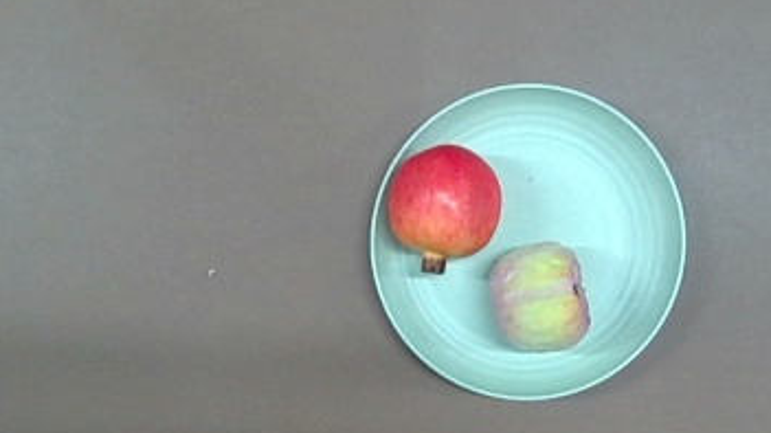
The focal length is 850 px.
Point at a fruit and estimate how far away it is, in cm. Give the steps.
Position in the image: (444, 192)
Edges: (394, 234), (494, 174)
Size in pixels = √((494 − 394)² + (234 − 174)²) = 117 px
Physical size ≈ 7.9 cm
Depth = focal length × physical size ÷ size in pixels = 850 × 7.9 ÷ 117 = 57.4 cm
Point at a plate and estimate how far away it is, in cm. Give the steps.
Position in the image: (587, 183)
Edges: (528, 84), (528, 398)
Size in pixels = 398 − 84 = 314 px
Physical size ≈ 22.6 cm
Depth = focal length × physical size ÷ size in pixels = 850 × 22.6 ÷ 314 = 61.2 cm
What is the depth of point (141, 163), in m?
0.633
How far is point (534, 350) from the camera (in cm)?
59.7
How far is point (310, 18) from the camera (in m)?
0.617
